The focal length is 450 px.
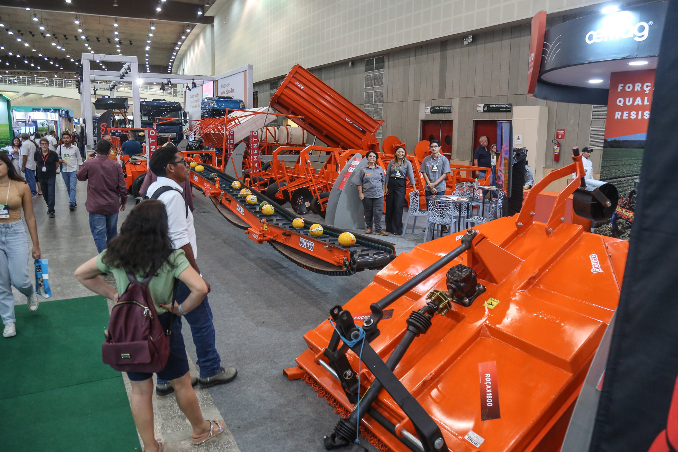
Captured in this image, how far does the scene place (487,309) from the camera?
2643 mm

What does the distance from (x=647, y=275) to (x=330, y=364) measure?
6.26 ft

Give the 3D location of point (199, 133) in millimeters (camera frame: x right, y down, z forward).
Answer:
(-3788, -2516, 12359)

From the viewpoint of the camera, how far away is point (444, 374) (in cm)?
245

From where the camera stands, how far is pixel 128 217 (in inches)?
92.6

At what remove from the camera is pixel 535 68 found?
3986 millimetres

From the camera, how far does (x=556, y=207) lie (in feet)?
9.66

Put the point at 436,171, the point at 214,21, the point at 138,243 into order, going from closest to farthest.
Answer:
the point at 138,243
the point at 436,171
the point at 214,21

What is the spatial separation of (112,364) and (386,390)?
129cm

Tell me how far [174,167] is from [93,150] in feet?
35.3

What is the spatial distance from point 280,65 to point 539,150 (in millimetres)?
14659

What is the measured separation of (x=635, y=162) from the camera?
4.07 metres

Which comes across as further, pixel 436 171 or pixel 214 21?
pixel 214 21

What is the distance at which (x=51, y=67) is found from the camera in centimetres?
5009

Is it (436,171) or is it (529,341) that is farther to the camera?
(436,171)

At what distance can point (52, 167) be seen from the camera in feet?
30.8

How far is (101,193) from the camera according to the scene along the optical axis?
5371mm

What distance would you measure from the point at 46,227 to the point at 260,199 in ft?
14.7

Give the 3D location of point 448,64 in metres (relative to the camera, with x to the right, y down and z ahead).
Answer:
(3.07, -4.50, 12.67)

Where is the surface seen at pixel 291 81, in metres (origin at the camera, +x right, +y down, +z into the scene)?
(-1.16, -3.55, 11.13)

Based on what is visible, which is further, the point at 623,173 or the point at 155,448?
the point at 623,173

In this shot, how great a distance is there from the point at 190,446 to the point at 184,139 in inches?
511

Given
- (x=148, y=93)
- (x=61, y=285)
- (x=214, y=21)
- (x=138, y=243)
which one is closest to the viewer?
(x=138, y=243)
